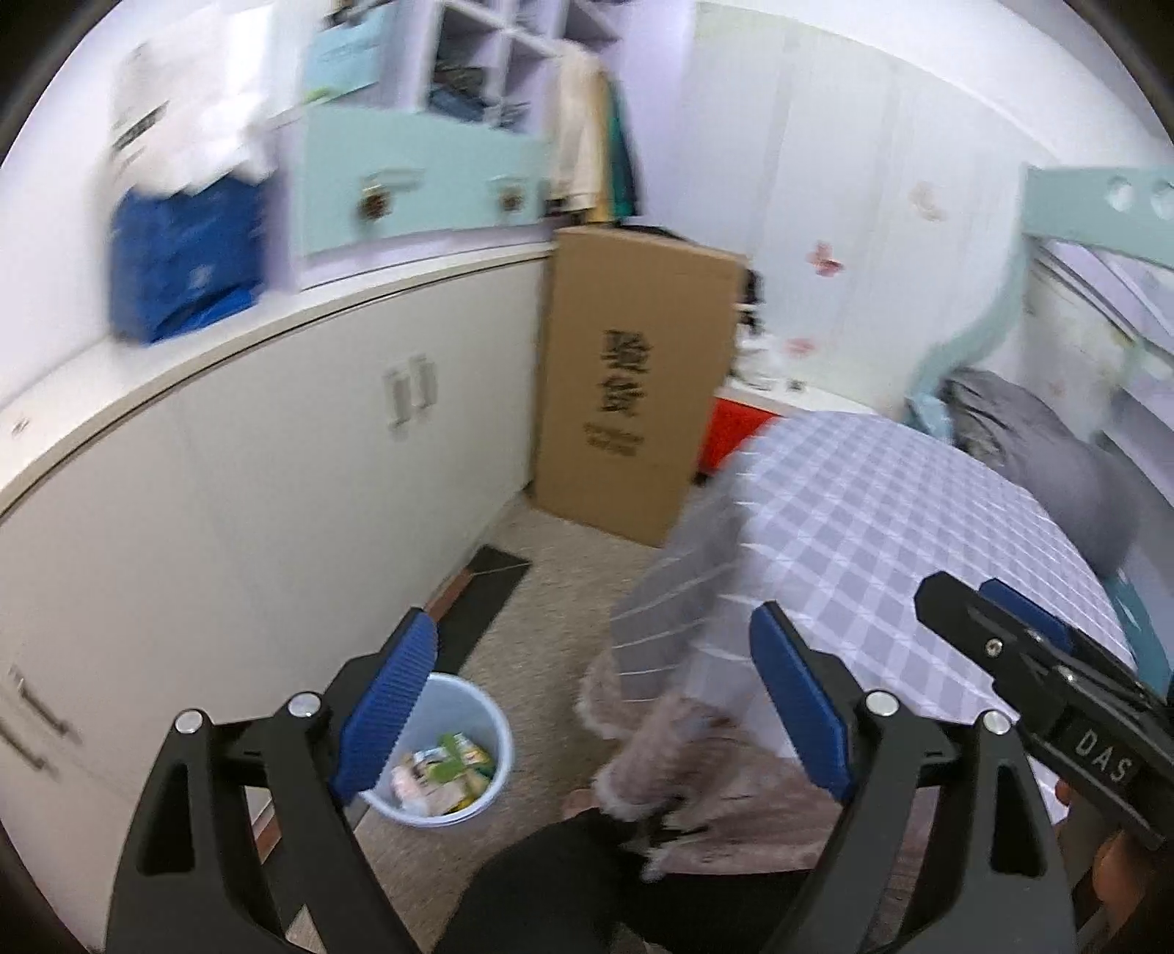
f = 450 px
Q: Estimate the tall cardboard box near column 642, row 316's real width, not how big it looks in the image. Answer in millimetres. Tell me briefly.
A: 435 mm
Q: Which is the closer of the two, the tall cardboard box near column 642, row 316 or the grey checked cloth near column 829, row 514? Tell me briefly.
A: The grey checked cloth is in front.
